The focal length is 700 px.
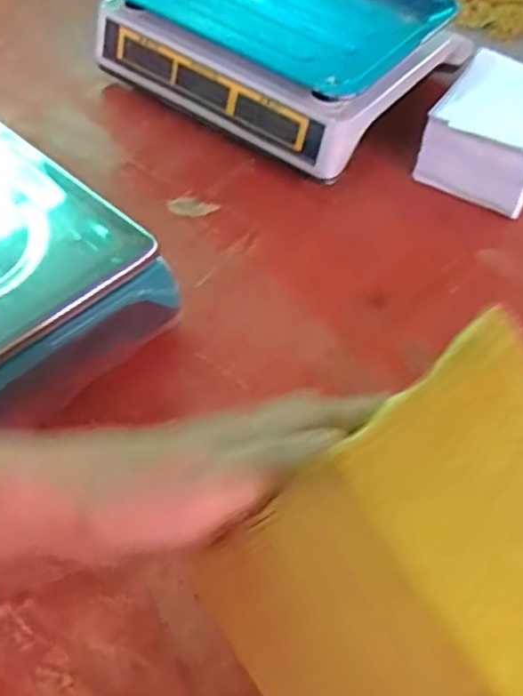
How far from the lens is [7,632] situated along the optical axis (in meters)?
0.433

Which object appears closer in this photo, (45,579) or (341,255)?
(45,579)

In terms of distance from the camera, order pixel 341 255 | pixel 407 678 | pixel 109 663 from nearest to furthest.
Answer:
pixel 407 678, pixel 109 663, pixel 341 255

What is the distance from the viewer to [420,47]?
710 millimetres

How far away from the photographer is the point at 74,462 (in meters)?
0.287

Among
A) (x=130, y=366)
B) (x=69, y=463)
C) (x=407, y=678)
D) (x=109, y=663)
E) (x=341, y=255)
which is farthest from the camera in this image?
(x=341, y=255)

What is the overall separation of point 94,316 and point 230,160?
1.021ft

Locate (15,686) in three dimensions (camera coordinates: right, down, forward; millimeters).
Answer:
(-144, 198, 415)

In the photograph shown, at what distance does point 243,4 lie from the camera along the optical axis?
733mm

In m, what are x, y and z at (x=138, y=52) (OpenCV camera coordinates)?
(-0.131, -0.315, 0.751)

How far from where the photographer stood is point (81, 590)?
45.2 centimetres

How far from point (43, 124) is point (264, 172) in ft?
0.858

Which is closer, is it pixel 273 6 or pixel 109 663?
pixel 109 663

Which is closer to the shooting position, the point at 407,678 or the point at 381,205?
the point at 407,678

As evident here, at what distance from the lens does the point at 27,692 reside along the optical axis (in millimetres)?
412

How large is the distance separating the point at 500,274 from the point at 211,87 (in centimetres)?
34.7

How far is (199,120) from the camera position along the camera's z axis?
2.491 feet

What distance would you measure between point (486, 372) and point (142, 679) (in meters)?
0.286

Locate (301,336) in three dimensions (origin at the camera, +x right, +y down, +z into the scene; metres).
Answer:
(0.035, -0.010, 0.596)

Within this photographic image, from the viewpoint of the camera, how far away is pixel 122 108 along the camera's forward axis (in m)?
0.779

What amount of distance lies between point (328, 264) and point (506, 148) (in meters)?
0.203

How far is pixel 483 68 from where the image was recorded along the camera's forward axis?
72.1 centimetres

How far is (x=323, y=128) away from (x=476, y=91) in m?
0.169
